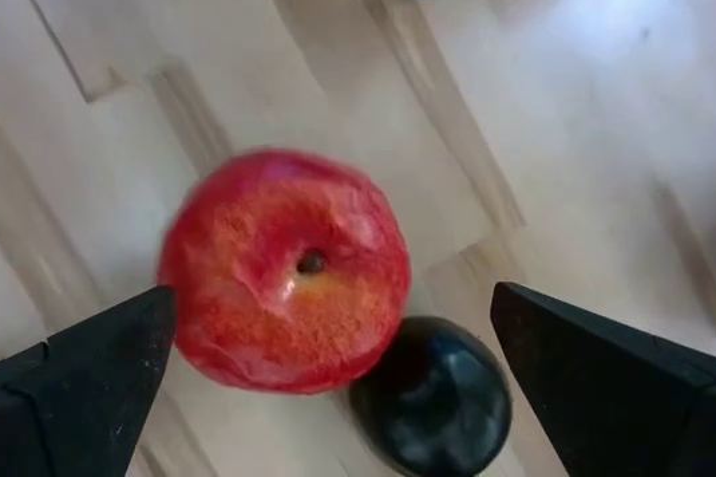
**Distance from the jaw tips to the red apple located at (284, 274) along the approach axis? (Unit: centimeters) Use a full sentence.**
The approach-axis offset between the TCP and the red apple located at (284, 274) is 0.8 centimeters.

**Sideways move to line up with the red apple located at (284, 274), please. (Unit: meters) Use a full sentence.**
The side-to-side move that centers the gripper on the red apple located at (284, 274) is 0.016 meters to the left.

